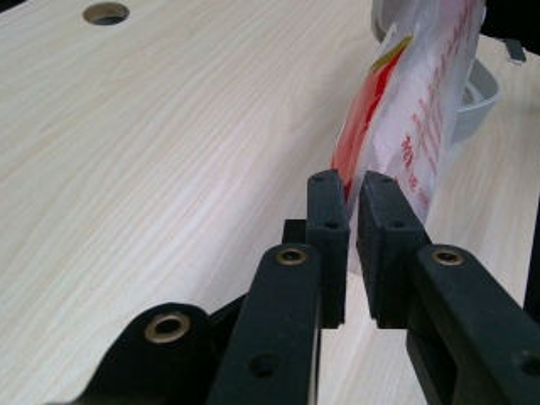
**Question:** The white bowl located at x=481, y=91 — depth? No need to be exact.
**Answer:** The range from the camera to the white bowl located at x=481, y=91 is 282 mm.

